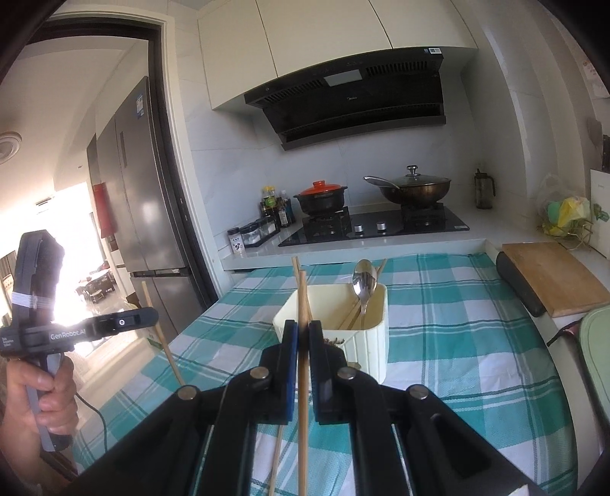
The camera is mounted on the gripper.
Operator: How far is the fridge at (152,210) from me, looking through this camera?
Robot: 98.4cm
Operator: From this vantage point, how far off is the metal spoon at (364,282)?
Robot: 36.1cm
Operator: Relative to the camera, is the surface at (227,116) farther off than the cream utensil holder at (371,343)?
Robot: yes
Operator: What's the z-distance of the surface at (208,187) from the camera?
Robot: 93.7cm
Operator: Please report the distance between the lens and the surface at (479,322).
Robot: 35.6cm
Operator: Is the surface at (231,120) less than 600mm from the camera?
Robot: no
